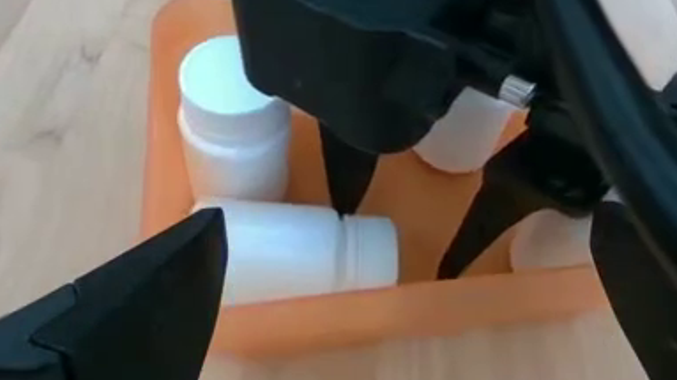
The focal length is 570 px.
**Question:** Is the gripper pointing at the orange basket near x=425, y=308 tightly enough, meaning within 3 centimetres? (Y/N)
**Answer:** N.

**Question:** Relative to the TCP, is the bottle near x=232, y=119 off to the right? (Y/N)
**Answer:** N.

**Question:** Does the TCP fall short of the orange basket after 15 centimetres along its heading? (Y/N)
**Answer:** N.

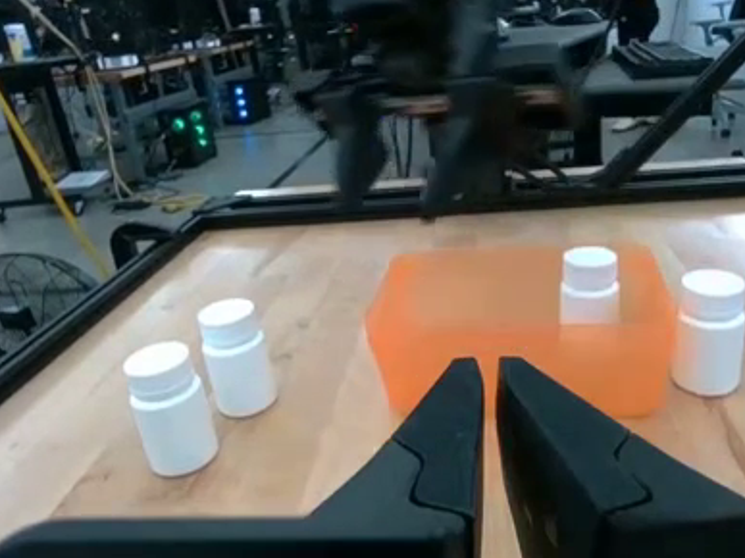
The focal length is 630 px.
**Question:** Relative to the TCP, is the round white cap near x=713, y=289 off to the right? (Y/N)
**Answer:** Y.

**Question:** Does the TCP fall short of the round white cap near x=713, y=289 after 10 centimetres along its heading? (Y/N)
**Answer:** Y.

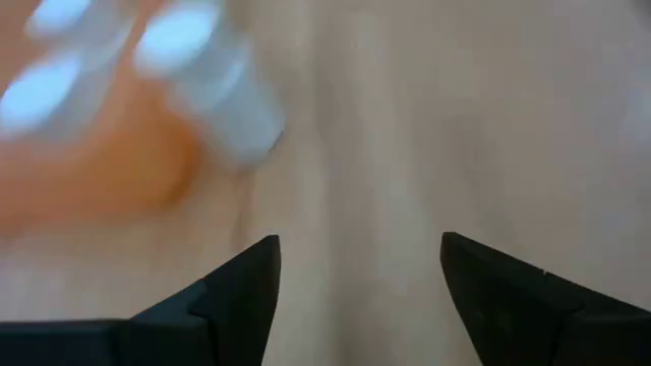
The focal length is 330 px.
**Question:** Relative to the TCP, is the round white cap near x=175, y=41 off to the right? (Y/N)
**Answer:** N.

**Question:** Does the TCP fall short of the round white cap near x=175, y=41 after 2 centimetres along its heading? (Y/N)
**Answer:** Y.

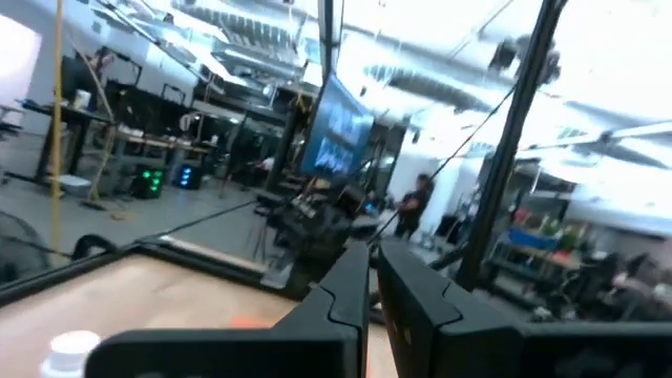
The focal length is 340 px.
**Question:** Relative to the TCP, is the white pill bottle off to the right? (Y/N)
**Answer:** N.

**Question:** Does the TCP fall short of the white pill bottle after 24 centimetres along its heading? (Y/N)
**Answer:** N.

